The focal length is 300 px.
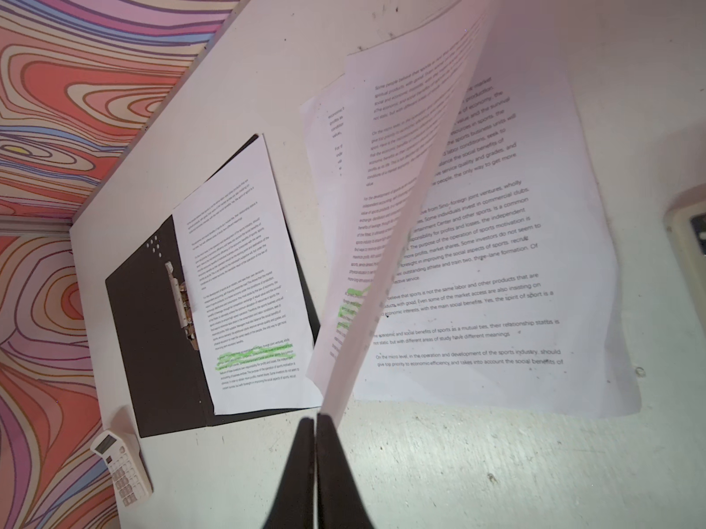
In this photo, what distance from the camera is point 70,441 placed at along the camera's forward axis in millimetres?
595

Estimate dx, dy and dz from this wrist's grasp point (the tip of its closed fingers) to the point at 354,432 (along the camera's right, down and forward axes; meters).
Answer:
(0.014, 0.112, 0.216)

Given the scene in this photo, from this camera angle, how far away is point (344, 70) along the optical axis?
29.6 centimetres

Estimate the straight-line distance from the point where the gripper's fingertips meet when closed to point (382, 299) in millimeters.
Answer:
200

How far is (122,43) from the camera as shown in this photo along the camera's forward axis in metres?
0.370

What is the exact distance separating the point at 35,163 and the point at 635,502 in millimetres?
892

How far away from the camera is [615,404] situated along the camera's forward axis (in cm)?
21.8

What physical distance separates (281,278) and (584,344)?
0.890ft

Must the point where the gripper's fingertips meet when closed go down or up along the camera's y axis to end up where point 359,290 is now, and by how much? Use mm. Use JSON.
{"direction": "up", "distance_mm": 26}

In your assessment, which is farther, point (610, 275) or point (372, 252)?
point (372, 252)

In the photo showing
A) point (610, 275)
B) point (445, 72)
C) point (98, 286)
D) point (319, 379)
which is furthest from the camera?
point (98, 286)

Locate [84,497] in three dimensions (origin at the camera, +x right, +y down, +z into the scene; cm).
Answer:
(-60.4, 49.2, 59.1)

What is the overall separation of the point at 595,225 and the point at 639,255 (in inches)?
1.10

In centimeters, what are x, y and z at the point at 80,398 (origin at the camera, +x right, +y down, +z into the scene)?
(-65.2, 30.3, 63.0)

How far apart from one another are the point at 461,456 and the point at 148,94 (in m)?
0.626

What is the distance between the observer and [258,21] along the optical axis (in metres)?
0.344

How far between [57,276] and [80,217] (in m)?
0.168

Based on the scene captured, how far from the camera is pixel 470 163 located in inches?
9.84

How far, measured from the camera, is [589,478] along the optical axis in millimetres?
226

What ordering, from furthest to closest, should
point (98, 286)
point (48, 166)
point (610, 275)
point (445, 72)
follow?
1. point (98, 286)
2. point (48, 166)
3. point (445, 72)
4. point (610, 275)

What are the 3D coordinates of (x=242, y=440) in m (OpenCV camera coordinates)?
(-0.153, 0.227, 0.391)

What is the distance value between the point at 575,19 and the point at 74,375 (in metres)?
0.998

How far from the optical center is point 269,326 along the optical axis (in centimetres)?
35.7

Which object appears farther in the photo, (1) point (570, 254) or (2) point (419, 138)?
(2) point (419, 138)

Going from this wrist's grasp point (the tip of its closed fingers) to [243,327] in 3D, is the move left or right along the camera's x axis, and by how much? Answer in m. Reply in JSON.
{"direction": "left", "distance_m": 0.133}

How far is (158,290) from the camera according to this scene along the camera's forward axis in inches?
18.61

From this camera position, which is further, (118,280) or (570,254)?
(118,280)
